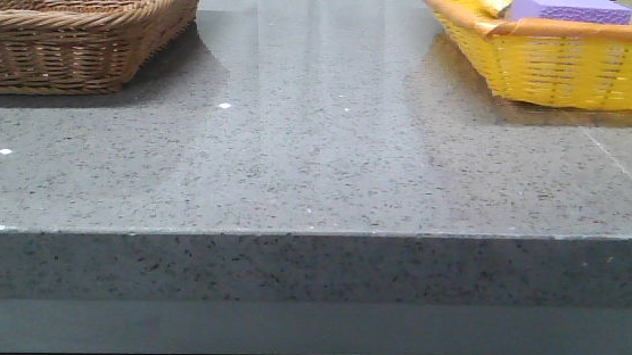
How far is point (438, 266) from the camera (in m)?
0.255
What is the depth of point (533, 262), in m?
0.253
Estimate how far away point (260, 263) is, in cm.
25.7
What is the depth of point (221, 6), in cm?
84.3
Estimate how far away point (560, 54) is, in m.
0.337
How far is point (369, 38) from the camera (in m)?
0.870
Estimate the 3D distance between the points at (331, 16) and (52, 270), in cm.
65.9
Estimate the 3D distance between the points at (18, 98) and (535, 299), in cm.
37.1
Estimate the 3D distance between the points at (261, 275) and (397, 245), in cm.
6.5
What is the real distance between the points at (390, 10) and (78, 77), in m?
0.550
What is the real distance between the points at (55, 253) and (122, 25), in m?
0.169
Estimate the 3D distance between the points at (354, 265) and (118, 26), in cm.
22.6
